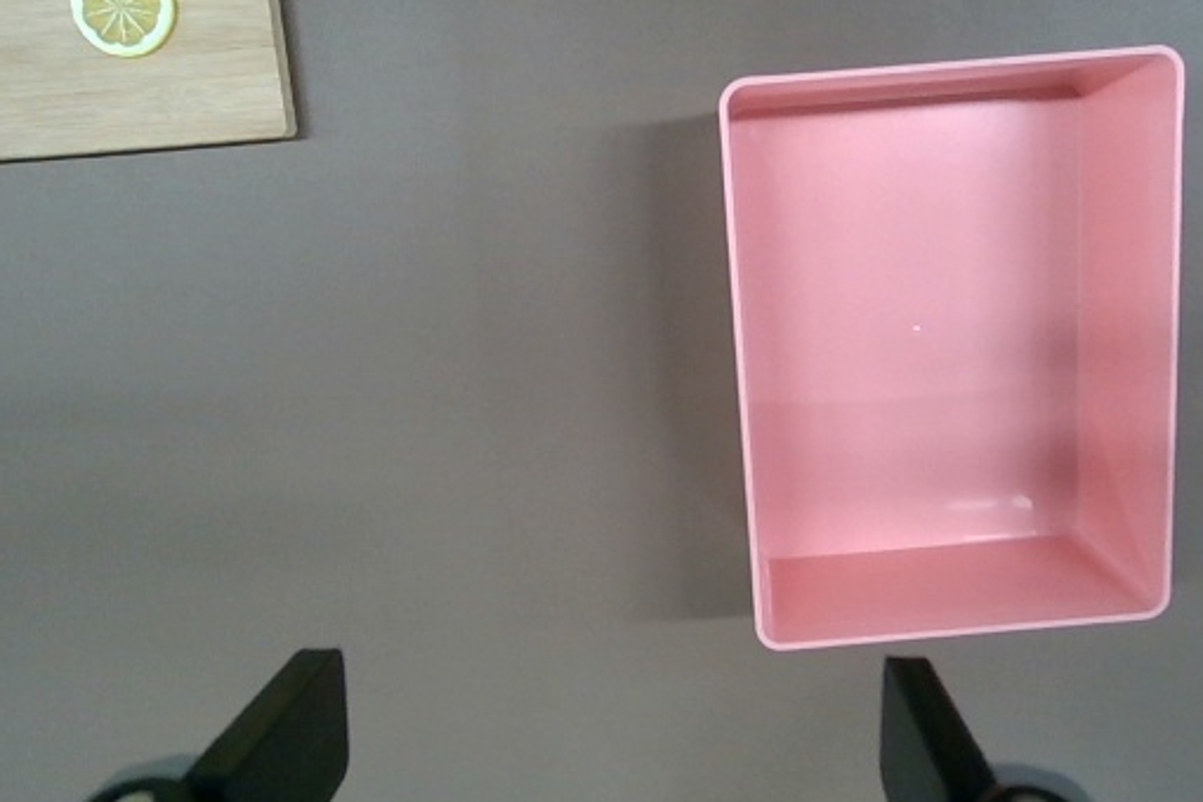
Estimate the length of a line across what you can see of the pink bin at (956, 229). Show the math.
Real size ≈ 25.3 cm
Edge pixels: (740, 364), (1175, 333)
Size in the image = √((1175 - 740)² + (364 - 333)²) = 436 px
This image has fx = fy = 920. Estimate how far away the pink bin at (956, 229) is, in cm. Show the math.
Distance = focal length · real size / size in the image = 920 · 25.3 / 436 = 53.4 cm
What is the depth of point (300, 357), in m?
0.592
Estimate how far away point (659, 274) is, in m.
0.584
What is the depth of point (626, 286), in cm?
58.5
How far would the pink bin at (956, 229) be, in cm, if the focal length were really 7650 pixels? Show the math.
Distance = focal length · real size / size in the image = 7650 · 25.3 / 436 = 443.9 cm
